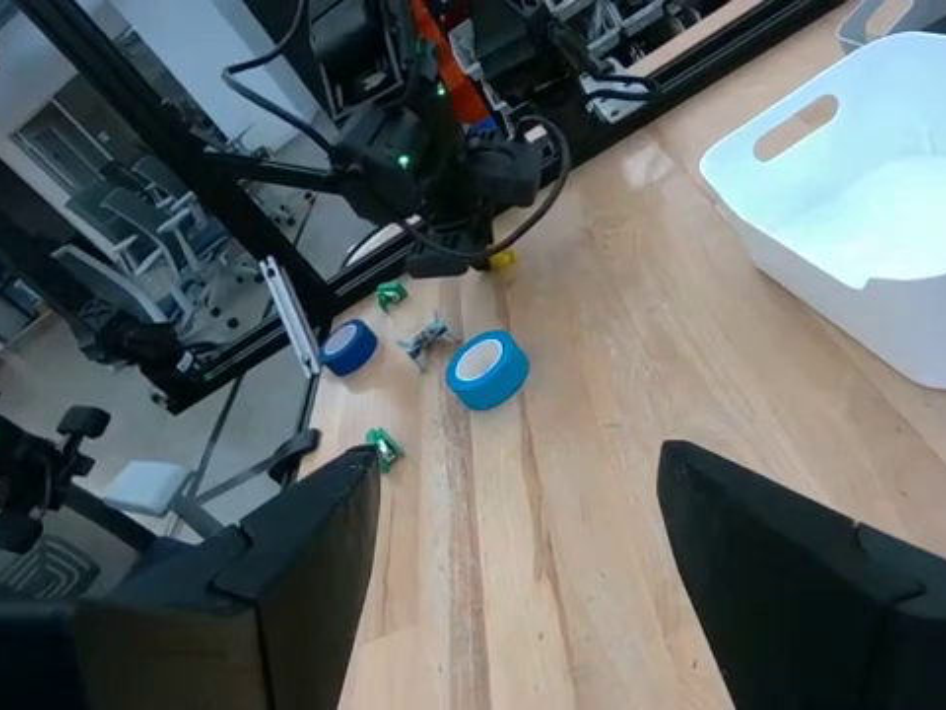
- I'm trying to figure out where the blue tape roll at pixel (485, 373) is compared to the tips of the gripper fingers. Can you give me x, y, z in millimetres? The axes follow the camera: x forward, y left, z up.
= 365, -12, 8
